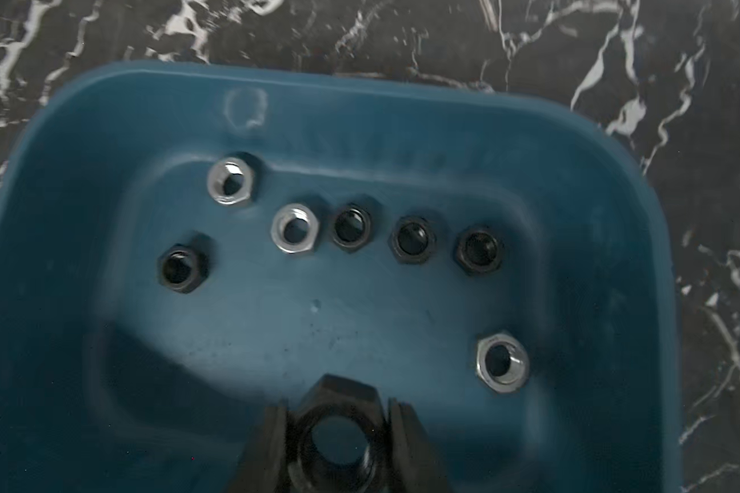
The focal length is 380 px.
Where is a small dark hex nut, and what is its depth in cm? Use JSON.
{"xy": [182, 265], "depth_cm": 19.9}
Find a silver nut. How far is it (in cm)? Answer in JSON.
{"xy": [506, 380], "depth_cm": 17.4}
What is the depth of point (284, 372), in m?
0.187
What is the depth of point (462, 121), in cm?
15.5
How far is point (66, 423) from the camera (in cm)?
16.9
